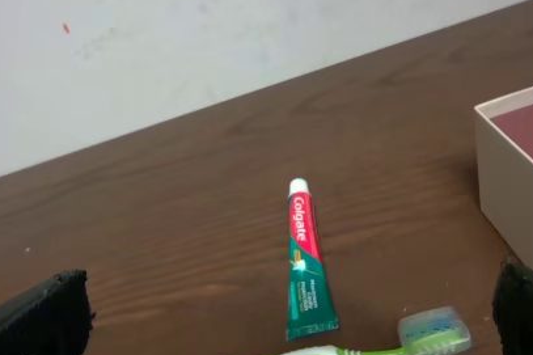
- To put the green toothbrush at x=432, y=329 at the image centre by sliding the object itself, should it move right or left?
- Left.
- Which of left or right would make the claim 'the green toothbrush at x=432, y=329 isn't on the gripper's ___' the truth, judging by the camera view?
- Left.
